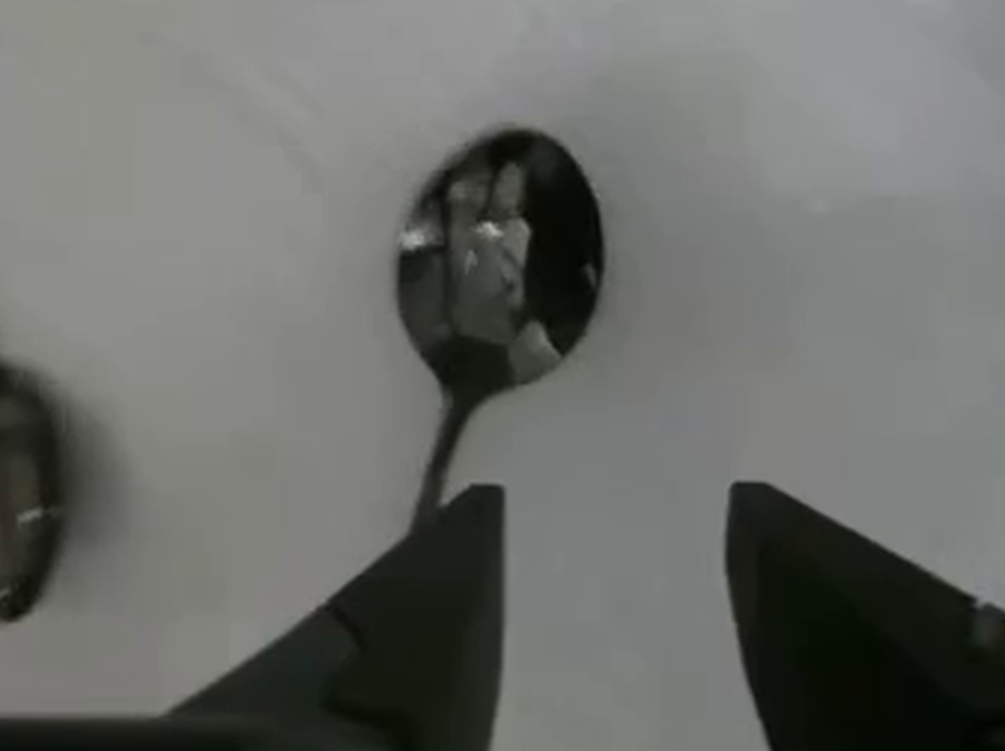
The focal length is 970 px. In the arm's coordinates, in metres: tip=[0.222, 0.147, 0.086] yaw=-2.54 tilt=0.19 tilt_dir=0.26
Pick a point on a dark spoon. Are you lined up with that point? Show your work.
Dark spoon: pixel (499, 242)
Going straight down, the gripper lands at: (654, 322)
Gap right in the image ~ -0.028 m
Gap up in the image ~ 0.018 m
Image right, in the arm's axes = (cos(yaw), sin(yaw)) = (cos(-2.54), sin(-2.54)) = (-0.824, -0.566)
Image up, in the arm's axes = (-sin(yaw), cos(yaw)) = (0.566, -0.824)
Move = gap right * image right + gap up * image up = -0.028 * (-0.824, -0.566) + 0.018 * (0.566, -0.824) = (0.033, 0.001) m
Target = tip + move = (0.222, 0.147) + (0.033, 0.001) = (0.255, 0.148) m
Distance to move = sqrt(0.033**2 + 0.001**2) = 0.033 m
Lined up (within 0.02 m)? 0.033 >= 0.02, so no
